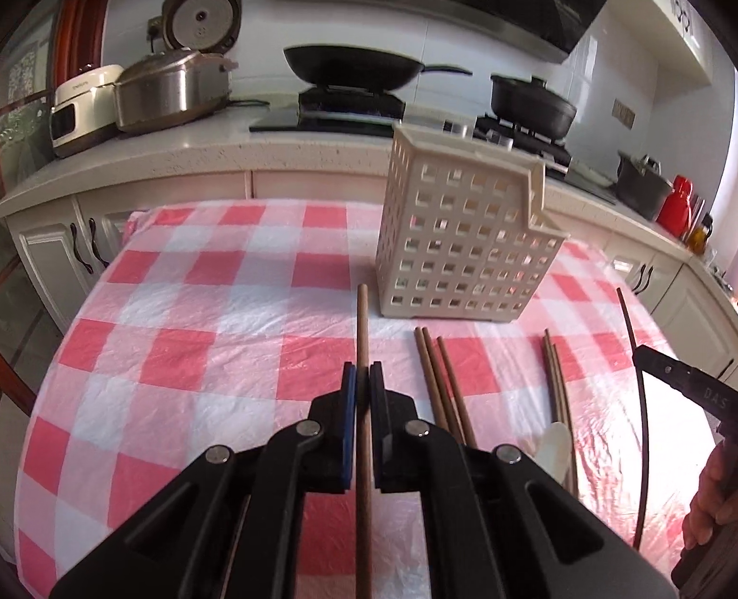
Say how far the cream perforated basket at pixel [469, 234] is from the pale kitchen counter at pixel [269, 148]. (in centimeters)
28.3 cm
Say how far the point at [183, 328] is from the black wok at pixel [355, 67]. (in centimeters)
52.2 cm
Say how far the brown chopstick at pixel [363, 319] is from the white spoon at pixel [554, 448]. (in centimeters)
16.1 cm
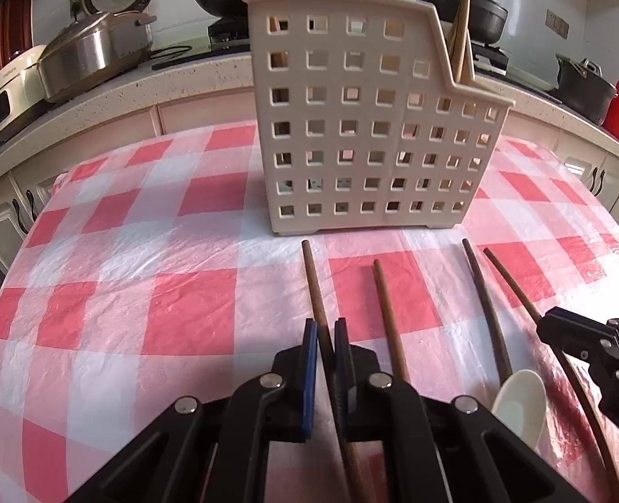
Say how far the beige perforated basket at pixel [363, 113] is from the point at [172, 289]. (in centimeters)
14.9 cm
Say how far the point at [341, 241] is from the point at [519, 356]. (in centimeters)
13.7 cm
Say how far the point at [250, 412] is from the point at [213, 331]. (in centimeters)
8.3 cm
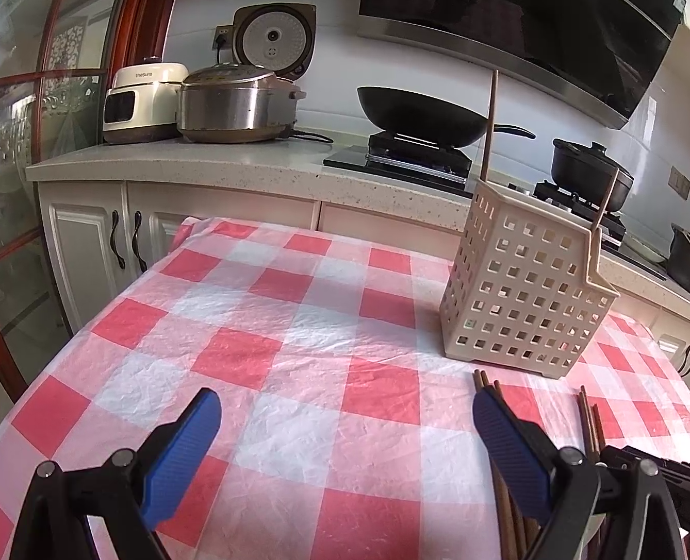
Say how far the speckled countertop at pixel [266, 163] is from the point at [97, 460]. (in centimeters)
42.5 cm
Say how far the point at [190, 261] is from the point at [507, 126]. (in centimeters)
79.6 cm
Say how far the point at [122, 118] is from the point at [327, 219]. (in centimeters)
65.5 cm
